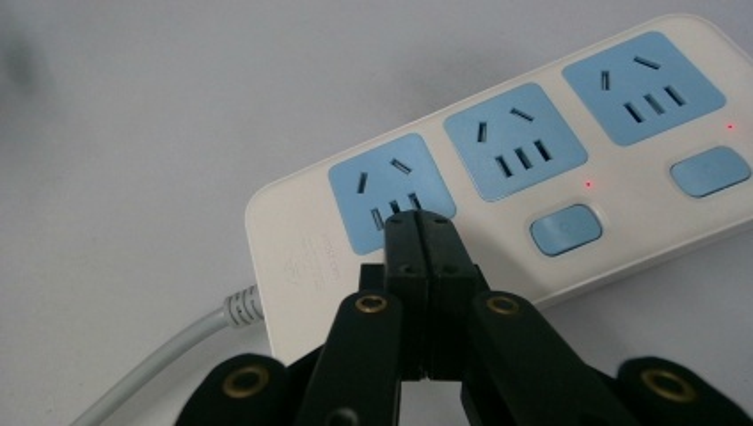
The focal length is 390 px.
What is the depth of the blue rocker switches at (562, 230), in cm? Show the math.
True size ≈ 1.8 cm
Opposite edges: (536, 241), (595, 217)
Size in the image = √((595 - 536)² + (241 - 217)²) = 64 px
Distance = focal length × true size / size in the image = 390 × 1.8 / 64 = 11.0 cm
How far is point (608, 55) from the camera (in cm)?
12.5
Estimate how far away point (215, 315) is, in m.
0.13
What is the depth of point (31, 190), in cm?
20.6
